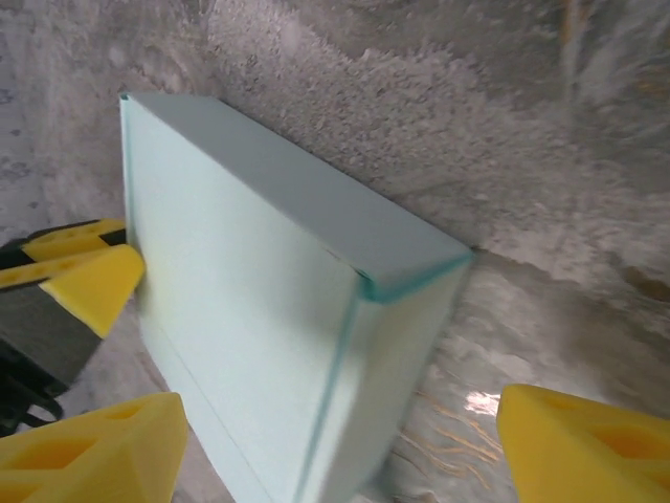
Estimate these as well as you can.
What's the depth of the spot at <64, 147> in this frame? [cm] around 45.7 centimetres
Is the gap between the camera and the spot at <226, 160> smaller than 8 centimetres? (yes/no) no
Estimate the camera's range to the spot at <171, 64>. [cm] around 22.6 centimetres
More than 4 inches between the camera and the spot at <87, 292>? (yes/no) yes
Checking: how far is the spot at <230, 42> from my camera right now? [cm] around 18.0 centimetres
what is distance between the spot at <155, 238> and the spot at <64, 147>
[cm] around 37.8 centimetres
